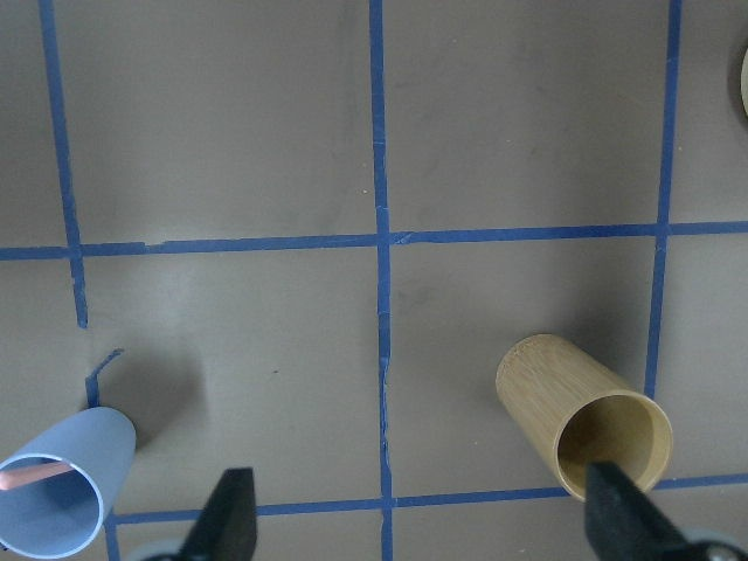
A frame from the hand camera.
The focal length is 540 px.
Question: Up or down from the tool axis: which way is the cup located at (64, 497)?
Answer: down

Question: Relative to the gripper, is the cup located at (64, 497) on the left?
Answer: yes

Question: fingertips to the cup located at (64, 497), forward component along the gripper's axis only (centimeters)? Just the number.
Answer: 24.3

